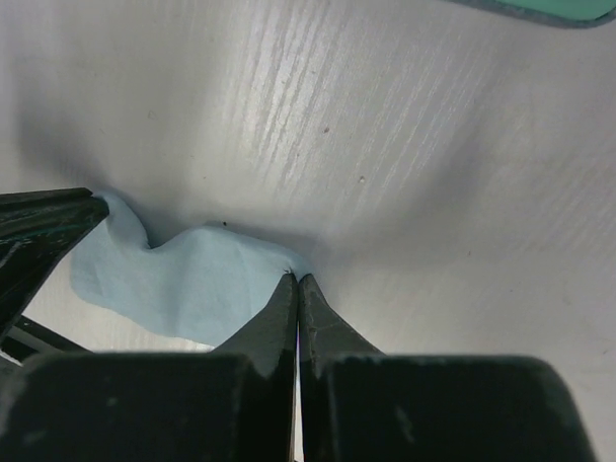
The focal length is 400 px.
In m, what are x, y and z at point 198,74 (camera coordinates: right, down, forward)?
(-0.039, -0.056, 0.141)

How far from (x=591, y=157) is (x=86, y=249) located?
0.670 feet

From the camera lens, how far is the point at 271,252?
159 millimetres

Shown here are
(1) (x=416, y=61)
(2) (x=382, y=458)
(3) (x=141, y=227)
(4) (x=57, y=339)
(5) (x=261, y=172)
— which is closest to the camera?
(2) (x=382, y=458)

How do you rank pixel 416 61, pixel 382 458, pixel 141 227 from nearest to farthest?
pixel 382 458, pixel 416 61, pixel 141 227

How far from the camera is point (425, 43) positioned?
118mm

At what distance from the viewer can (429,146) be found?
129mm

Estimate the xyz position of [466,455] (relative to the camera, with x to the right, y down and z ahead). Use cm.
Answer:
(1.2, 1.7, 2.9)

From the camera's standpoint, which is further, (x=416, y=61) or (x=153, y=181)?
(x=153, y=181)

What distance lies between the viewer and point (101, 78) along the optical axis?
0.153m

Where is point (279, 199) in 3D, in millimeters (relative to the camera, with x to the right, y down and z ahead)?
(-11, -12, 152)

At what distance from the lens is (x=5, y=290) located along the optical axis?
151 mm

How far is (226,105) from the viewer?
0.143 meters

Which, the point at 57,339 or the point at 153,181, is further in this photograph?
the point at 57,339

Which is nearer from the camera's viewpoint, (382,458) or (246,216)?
(382,458)

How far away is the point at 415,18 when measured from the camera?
0.116 m

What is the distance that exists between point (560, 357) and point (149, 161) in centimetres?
17.7

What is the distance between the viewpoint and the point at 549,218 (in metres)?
0.127

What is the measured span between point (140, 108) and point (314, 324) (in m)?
0.114

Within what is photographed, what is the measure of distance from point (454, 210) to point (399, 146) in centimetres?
2.9

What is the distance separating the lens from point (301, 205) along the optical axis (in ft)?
0.494

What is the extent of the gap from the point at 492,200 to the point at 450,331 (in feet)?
0.182
